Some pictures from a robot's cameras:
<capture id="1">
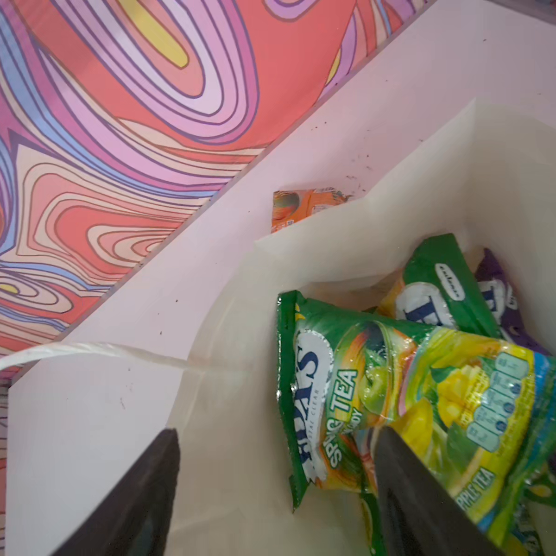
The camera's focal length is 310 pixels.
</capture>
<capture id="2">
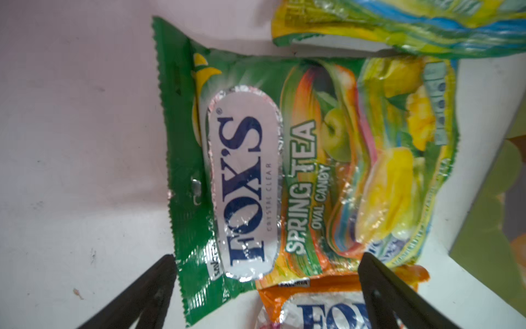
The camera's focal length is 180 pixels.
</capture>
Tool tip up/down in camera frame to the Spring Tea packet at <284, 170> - Up
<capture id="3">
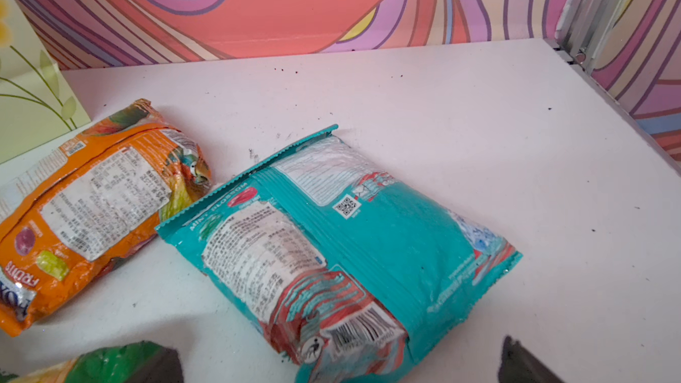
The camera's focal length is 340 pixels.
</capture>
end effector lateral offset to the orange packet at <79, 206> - 14.5 cm to the left
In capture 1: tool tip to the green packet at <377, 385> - 9.8 cm
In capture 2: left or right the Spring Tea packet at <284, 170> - Right
